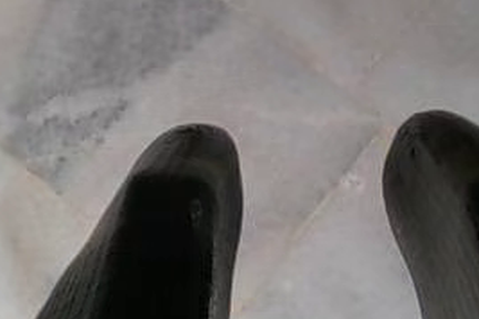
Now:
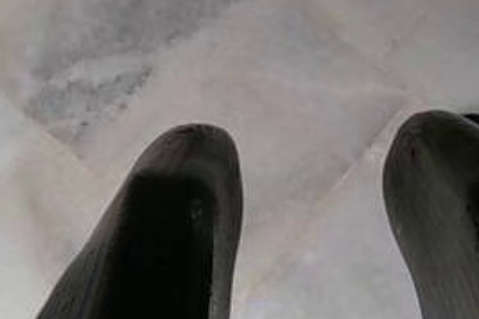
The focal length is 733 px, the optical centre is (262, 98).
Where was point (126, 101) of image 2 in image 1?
[102, 135]
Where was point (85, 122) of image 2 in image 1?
[62, 158]
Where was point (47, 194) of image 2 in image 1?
[27, 230]
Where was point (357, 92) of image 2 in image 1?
[331, 120]
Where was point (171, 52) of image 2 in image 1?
[146, 86]
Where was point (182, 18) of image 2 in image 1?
[156, 52]
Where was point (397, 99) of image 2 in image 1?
[370, 127]
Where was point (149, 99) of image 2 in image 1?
[126, 133]
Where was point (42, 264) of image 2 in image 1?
[23, 300]
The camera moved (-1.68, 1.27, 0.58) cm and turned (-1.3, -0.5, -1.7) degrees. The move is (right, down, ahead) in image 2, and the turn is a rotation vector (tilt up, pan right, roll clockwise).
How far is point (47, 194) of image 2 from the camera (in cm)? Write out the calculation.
Same point in image 1: (27, 230)
Lens distortion: small
Without the rotation = (27, 230) rotated by (1.3, 0.5, 1.7) degrees = (31, 206)
Disparity in x = 31 − 47 = -16 px
Pixels from centre = 31 − 262 = -231 px
Depth = (focal length × move right − pixels from centre × move ahead) ÷ disparity = (733 × (-1.68) − (-231) × 0.58) ÷ (-16) = (-1231.44 − (-133.98)) ÷ (-16) = -1097.46 ÷ (-16) = 68.6 cm
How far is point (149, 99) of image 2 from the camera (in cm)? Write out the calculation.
Same point in image 1: (126, 133)
Lens distortion: small
Without the rotation = (126, 133) rotated by (1.3, 0.5, 1.7) degrees = (132, 112)
Disparity in x = 132 − 149 = -17 px
Pixels from centre = 132 − 262 = -130 px
Depth = (focal length × move right − pixels from centre × move ahead) ÷ disparity = (733 × (-1.68) − (-130) × 0.58) ÷ (-17) = (-1231.44 − (-75.4)) ÷ (-17) = -1156.04 ÷ (-17) = 68.0 cm
